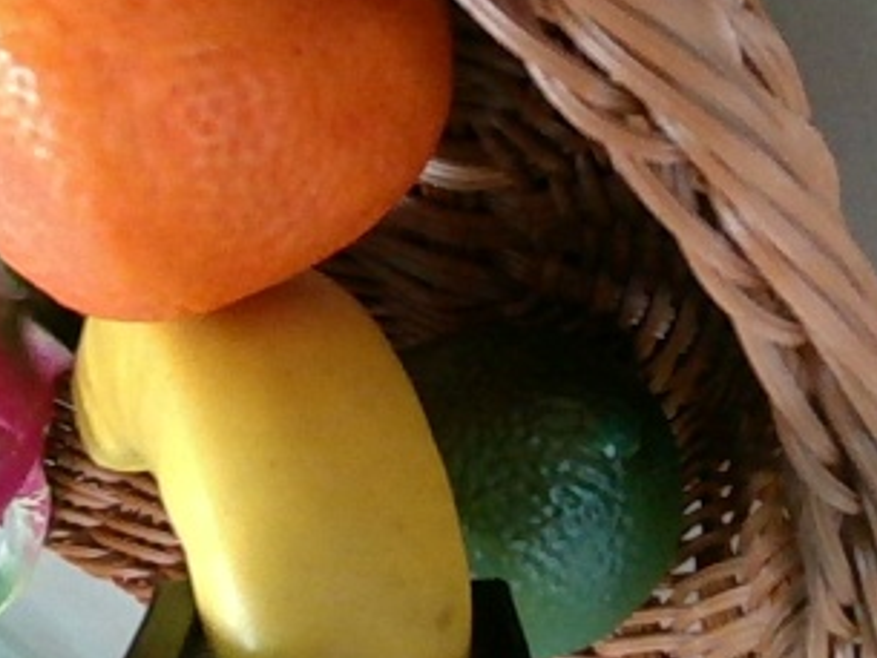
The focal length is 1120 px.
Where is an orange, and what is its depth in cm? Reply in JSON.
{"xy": [171, 56], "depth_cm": 12.7}
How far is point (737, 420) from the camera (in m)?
0.193
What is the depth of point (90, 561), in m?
0.297
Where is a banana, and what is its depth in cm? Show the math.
Pixel: (317, 561)
Opposite edges: (210, 643), (461, 528)
Size in the image = sqrt((461 - 210)^2 + (643 - 528)^2) = 276 px
Physical size: about 3.3 cm
Distance from the camera = focal length * physical size / size in the image = 1120 * 3.3 / 276 = 13.4 cm
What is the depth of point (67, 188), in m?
0.133
